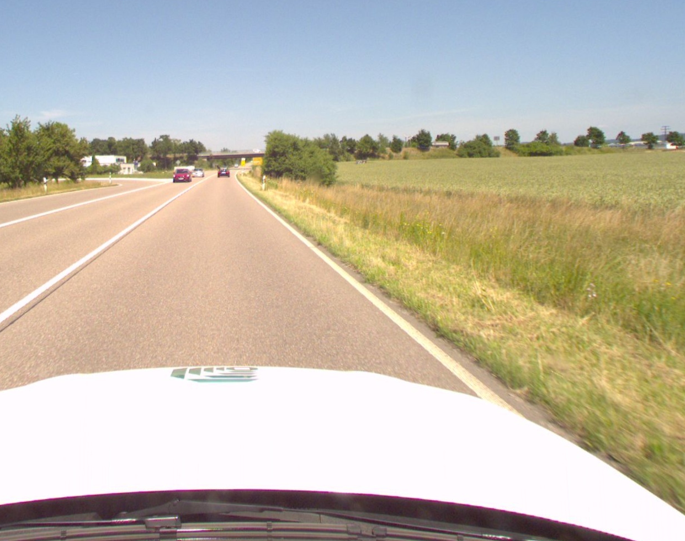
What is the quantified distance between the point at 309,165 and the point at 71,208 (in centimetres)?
3531

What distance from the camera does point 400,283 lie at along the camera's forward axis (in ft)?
22.3

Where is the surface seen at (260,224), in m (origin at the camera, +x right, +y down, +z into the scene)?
(-2.18, -1.15, 14.00)

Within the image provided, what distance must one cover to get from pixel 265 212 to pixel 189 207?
141 inches

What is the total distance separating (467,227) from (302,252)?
10.4 feet

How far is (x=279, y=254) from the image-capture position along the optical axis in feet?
30.7

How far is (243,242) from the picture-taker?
10619 mm

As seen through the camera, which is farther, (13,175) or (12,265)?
(13,175)

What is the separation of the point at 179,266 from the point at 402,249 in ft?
14.3

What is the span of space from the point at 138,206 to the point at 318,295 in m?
15.3

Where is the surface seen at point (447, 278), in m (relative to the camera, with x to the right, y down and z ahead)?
(1.27, 0.06, 7.65)

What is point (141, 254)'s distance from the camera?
891 cm

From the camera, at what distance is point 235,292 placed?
6.44 meters

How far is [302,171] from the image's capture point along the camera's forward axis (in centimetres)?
5246

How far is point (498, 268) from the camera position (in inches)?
367

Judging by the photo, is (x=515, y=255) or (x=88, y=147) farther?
(x=88, y=147)

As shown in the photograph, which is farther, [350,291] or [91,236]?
[91,236]

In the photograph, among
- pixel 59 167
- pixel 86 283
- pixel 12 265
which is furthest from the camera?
pixel 59 167

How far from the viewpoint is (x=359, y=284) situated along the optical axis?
23.8 feet

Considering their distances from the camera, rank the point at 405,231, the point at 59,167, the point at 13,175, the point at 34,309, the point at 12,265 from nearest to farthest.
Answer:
the point at 34,309, the point at 12,265, the point at 405,231, the point at 13,175, the point at 59,167

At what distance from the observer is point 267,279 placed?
7227mm

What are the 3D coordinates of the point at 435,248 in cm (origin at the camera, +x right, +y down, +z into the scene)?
(165, -47, 1113)

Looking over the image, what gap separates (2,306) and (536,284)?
6.68 meters
